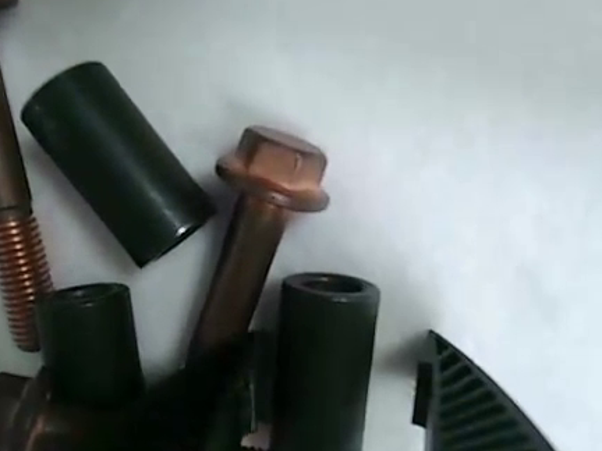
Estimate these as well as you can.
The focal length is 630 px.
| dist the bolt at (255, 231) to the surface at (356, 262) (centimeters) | 2 |
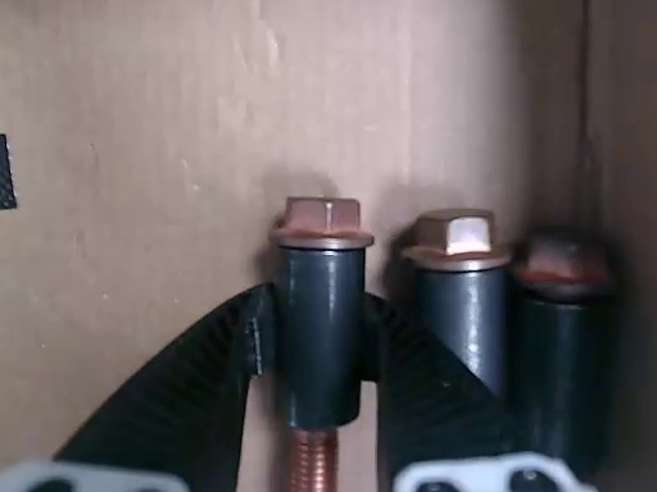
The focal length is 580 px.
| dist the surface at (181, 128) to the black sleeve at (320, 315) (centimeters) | 5 |
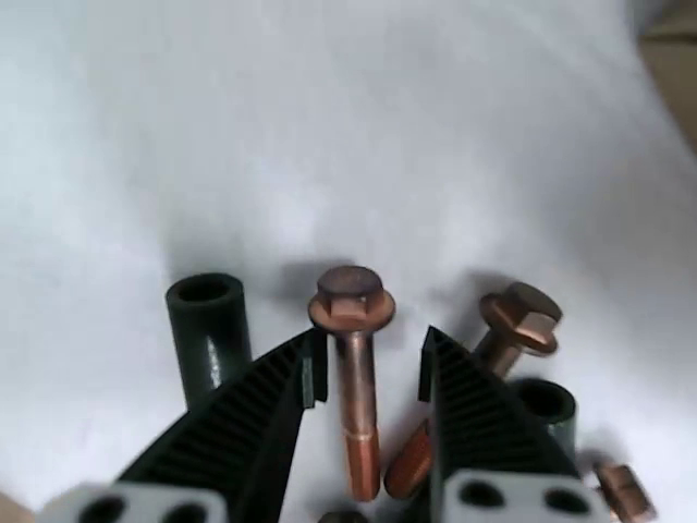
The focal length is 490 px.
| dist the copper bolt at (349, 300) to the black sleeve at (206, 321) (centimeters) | 3 |
